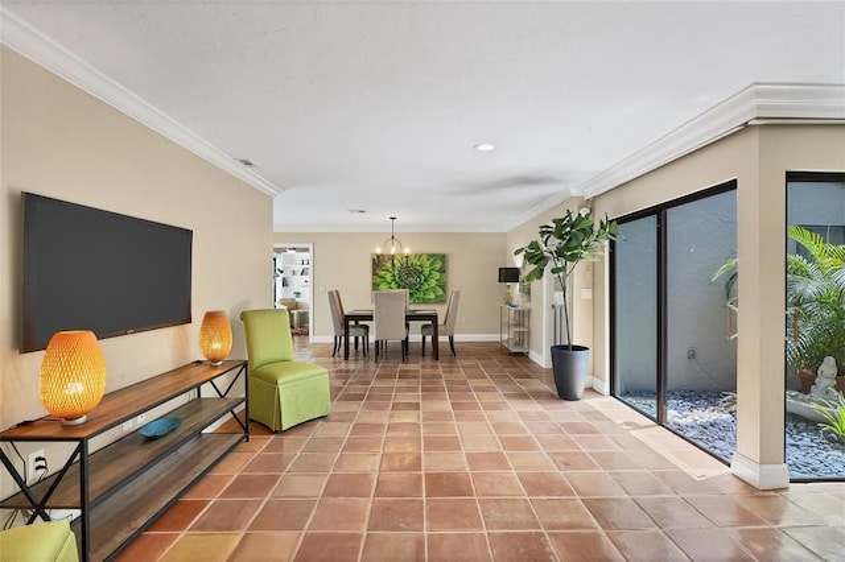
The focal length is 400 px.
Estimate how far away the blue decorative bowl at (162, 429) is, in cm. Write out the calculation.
Endpoints: (141, 435), (181, 418)
Physical span ≈ 26.6 cm
Span in the image = √((181 − 141)² + (435 − 418)²) = 43 px
Distance from the camera = focal length × physical span / span in the image = 400 × 26.6 / 43 = 247.4 cm
